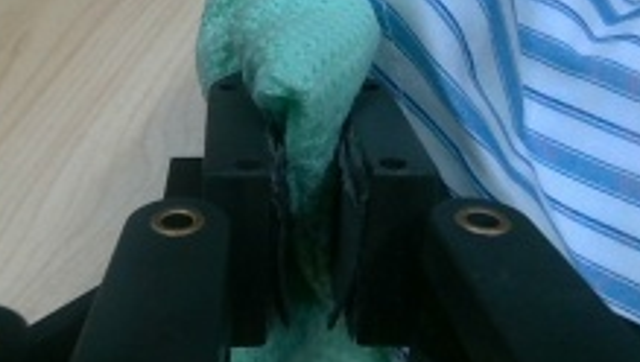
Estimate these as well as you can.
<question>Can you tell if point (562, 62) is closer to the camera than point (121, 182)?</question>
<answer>Yes.</answer>
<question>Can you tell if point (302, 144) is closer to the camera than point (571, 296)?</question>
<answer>No.</answer>
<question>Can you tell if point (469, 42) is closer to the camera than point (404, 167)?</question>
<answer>No.</answer>
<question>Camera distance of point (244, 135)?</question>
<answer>3.5 in.</answer>
